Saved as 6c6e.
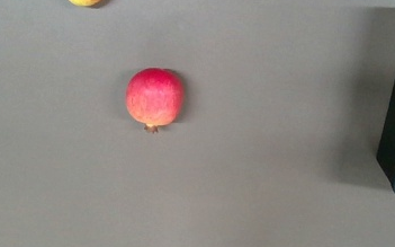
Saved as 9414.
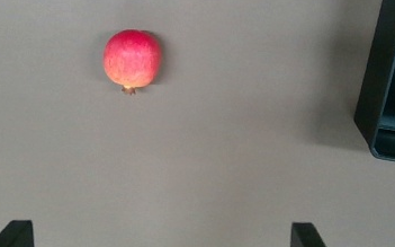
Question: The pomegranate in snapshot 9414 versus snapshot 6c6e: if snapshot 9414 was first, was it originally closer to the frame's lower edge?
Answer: no

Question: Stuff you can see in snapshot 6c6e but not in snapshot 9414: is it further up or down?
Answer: up

